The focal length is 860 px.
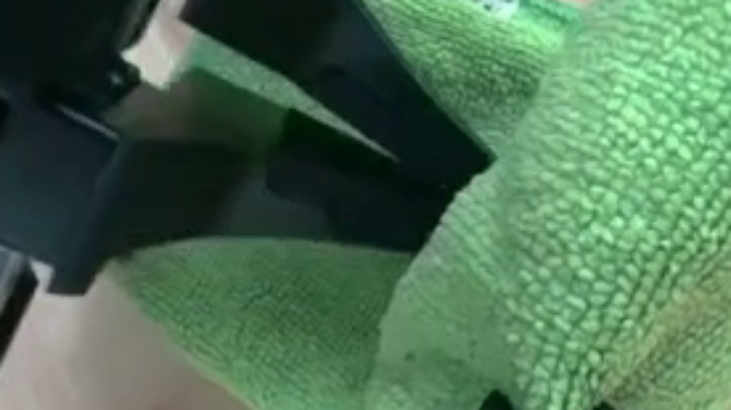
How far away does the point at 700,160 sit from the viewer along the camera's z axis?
0.303 feet

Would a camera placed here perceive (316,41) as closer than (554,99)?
No

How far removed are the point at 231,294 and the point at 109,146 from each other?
0.053 meters

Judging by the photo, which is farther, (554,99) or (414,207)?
(414,207)

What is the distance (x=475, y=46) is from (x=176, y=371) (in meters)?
0.095

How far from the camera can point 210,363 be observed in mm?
172

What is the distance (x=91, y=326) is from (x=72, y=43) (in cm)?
10.9

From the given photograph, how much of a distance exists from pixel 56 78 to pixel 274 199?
0.120 ft

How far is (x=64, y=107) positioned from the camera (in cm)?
12.3

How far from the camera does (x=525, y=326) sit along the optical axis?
95 mm

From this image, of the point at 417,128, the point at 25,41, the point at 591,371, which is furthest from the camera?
the point at 417,128

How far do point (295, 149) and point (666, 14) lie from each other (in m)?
0.064

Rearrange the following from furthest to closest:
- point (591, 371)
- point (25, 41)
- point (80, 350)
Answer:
point (80, 350) > point (25, 41) > point (591, 371)

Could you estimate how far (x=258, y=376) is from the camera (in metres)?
0.167

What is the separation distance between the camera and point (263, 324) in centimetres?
16.7

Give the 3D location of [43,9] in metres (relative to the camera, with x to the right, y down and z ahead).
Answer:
(-0.038, -0.023, 0.110)

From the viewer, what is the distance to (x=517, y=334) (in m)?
0.095

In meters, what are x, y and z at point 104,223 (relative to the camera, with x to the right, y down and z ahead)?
(-0.036, 0.003, 0.126)

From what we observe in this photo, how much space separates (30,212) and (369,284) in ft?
0.197

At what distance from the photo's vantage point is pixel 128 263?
17.5 centimetres

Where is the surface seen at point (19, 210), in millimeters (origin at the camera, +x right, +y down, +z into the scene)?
(-47, 1, 127)

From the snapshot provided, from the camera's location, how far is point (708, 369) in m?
0.103

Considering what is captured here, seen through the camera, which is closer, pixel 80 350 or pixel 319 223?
pixel 319 223
